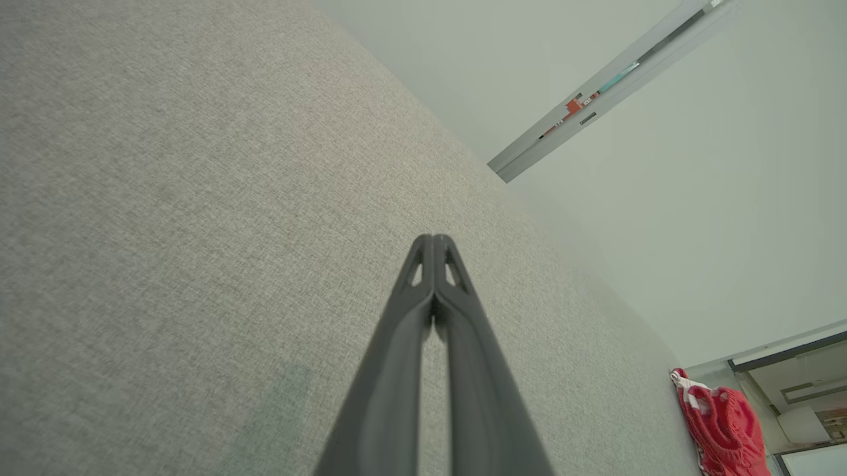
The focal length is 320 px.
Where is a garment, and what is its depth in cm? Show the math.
Pixel: (724, 426)
Opposite edges: (689, 432), (754, 411)
Span in the image = sqrt((754 - 689)**2 + (432 - 411)**2) = 68 px
Actual span ~ 8.9 cm
Depth = focal length * actual span / span in the image = 320 * 8.9 / 68 = 41.9 cm
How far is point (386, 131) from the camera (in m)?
0.302
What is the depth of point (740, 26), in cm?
53.0
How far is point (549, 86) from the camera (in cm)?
65.0
